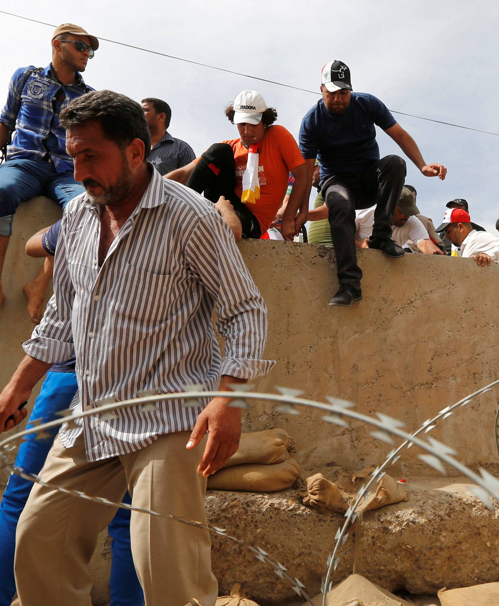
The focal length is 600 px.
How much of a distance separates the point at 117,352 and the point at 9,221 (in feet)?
5.84

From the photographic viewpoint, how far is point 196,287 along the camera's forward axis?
206 cm

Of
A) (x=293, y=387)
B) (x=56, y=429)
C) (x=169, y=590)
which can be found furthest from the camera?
(x=293, y=387)

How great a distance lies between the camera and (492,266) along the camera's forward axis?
4.83 metres

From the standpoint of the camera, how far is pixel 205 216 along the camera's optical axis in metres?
2.01

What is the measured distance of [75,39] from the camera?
141 inches

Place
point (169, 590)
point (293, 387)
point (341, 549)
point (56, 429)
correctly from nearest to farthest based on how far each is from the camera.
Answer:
1. point (169, 590)
2. point (56, 429)
3. point (341, 549)
4. point (293, 387)

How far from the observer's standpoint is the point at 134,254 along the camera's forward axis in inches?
77.9

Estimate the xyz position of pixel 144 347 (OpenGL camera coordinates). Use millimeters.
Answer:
(-338, -142, -1952)

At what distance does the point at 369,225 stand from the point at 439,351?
4.08ft

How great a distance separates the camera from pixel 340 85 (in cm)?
412

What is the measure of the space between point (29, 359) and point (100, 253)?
19.5 inches

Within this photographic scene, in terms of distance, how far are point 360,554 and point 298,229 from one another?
6.93ft

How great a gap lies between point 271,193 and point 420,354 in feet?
5.42

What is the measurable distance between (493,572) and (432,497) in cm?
56

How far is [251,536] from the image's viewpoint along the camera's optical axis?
3.39 m

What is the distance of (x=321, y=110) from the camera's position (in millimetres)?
4267

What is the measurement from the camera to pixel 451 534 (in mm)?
3632

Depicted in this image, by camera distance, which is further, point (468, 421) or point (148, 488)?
point (468, 421)

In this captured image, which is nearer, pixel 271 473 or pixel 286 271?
pixel 271 473

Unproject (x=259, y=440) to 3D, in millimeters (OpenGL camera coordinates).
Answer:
(56, -794, -3549)

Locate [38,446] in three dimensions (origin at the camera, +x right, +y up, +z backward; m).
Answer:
(-0.82, -0.55, -2.37)

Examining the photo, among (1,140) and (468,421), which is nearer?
(1,140)
